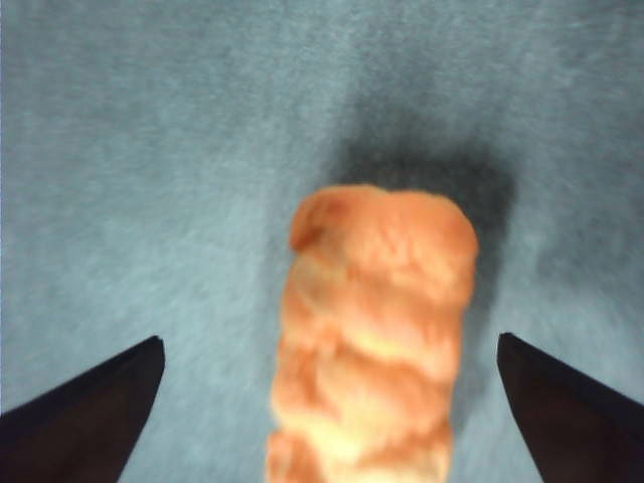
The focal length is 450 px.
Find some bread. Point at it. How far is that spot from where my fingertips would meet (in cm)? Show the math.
Where the fingertips would meet: pixel (333, 349), depth ≈ 12.3 cm
Bread: pixel (378, 287), depth ≈ 11.6 cm
Forward = object depth − fingertip depth = 11.6 − 12.3 = -0.7 cm
Right of the fingertips ≈ 1.2 cm
Down from the fingertips ≈ -1.8 cm
Distance = √(forward² + right² + down²) = √((-0.7)² + 1.2² + (-1.8)²) = 2.3 cm
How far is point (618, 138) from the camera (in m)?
0.135
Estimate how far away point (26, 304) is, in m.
0.207
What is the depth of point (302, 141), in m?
0.162
